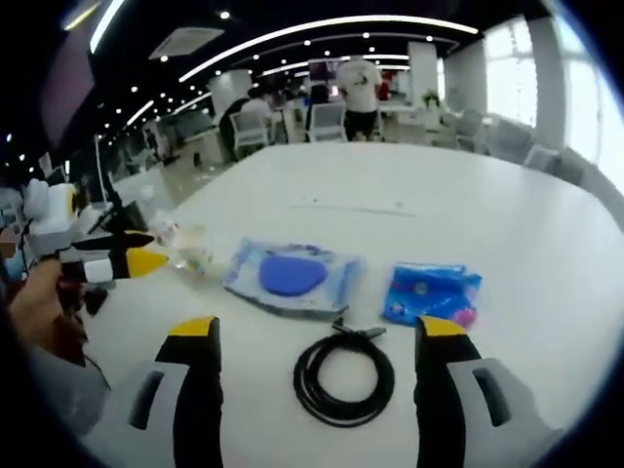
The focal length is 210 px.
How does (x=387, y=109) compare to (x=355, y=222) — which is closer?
(x=355, y=222)

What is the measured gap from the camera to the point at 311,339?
0.736 feet

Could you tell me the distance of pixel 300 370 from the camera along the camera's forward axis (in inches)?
7.37

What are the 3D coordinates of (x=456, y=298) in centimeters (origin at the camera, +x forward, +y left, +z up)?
(21.1, -18.1, -8.9)

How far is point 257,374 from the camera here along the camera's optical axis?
0.190 m

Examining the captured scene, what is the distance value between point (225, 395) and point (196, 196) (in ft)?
2.196

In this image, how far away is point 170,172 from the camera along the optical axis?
4067 mm

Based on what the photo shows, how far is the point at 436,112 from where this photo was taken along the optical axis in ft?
7.435

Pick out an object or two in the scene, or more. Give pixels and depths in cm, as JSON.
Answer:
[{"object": "wipes pack", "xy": [292, 276], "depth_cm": 29.7}, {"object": "white table", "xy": [409, 205], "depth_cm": 42.8}]

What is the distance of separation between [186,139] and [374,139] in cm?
447.2

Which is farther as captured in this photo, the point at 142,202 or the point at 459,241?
the point at 142,202

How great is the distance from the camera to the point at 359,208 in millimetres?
443

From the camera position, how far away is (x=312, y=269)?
0.303m

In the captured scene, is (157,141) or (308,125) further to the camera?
(157,141)

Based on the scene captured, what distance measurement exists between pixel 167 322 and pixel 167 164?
18.252 feet

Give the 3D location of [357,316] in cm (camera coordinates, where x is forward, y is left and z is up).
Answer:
(24.3, -5.2, -10.9)

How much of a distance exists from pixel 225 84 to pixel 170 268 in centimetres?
546.4

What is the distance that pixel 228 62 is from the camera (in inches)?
136.79
